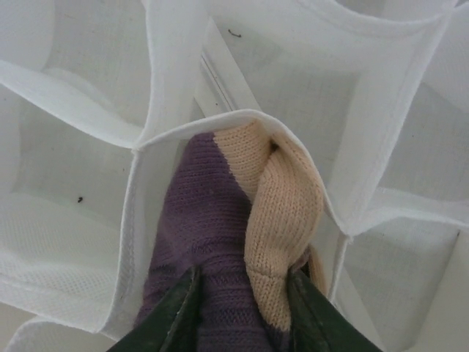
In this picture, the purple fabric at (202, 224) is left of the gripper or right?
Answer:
left
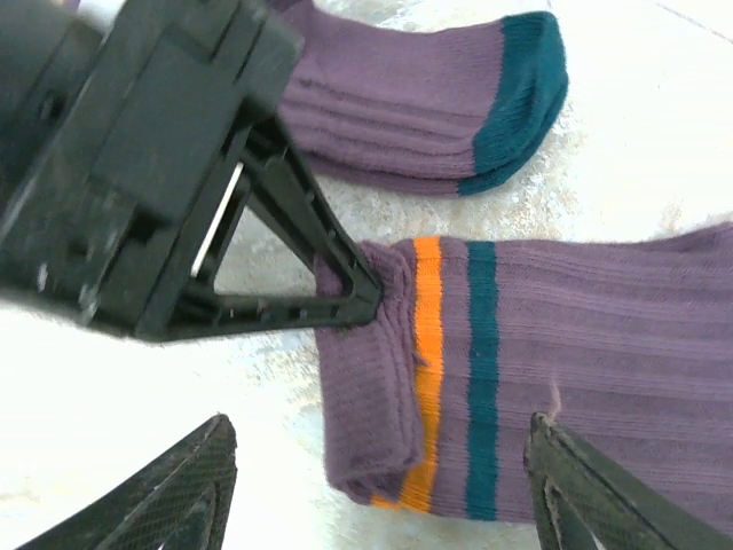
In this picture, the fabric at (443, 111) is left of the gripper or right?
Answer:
right
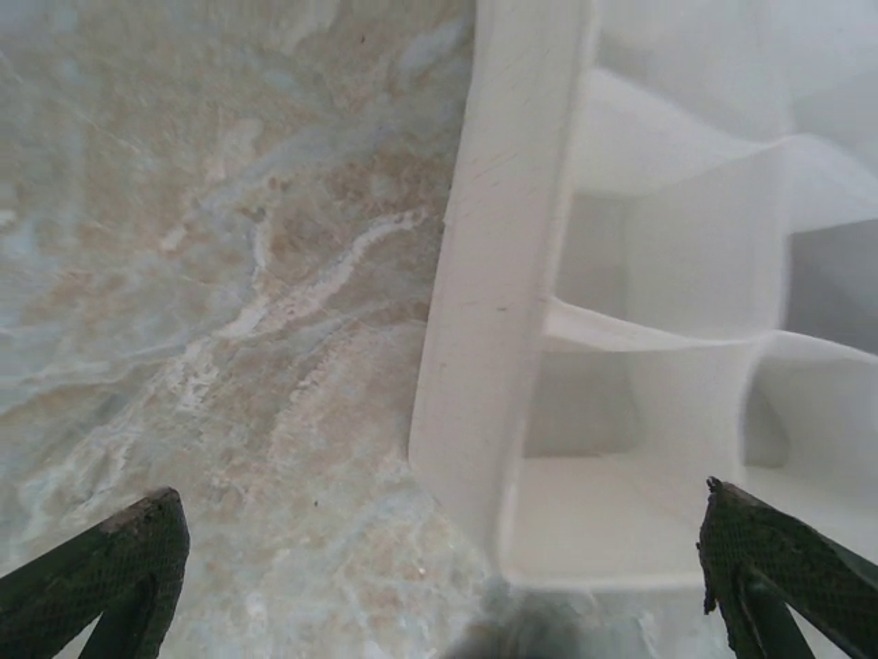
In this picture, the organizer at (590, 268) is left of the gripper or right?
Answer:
right
